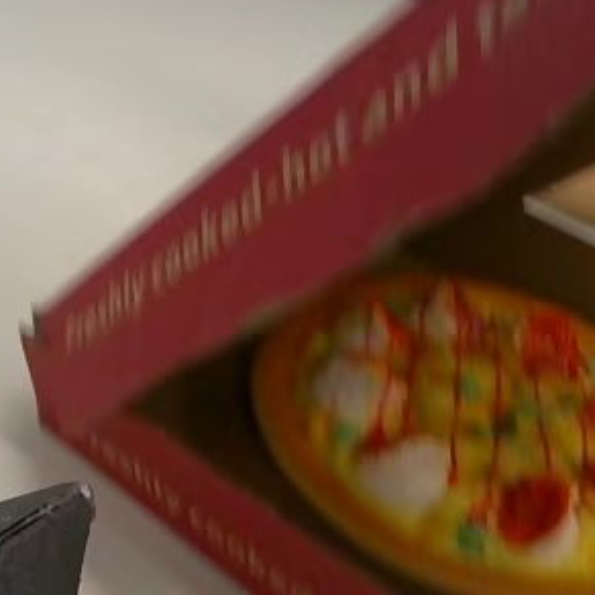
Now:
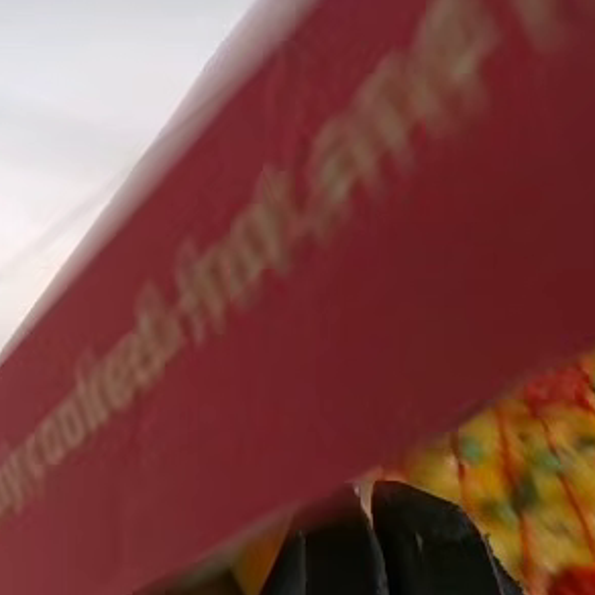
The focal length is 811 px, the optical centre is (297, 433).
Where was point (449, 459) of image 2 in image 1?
[453, 383]
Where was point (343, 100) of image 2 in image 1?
moved
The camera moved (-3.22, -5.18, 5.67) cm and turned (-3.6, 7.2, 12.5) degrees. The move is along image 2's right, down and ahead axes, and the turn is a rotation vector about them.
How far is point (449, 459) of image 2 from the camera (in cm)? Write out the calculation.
Same point in image 1: (453, 383)
Lens distortion: small
Without the rotation = (453, 383) rotated by (3.6, -7.2, -12.5) degrees = (331, 312)
Disparity in y = 312 - 459 = -147 px
Pixels from centre = 312 - 433 = -121 px
Depth = (focal length * move down - pixels from centre * move ahead) / disparity = (811 * (-5.18) - (-121) * 5.67) / (-147) = (-4200.98 - (-686.07)) / (-147) = -3514.91 / (-147) = 23.9 cm
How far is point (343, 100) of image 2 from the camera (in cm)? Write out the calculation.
Same point in image 1: it moved, so can't triangulate
Depth by eye ~ 7.0 cm
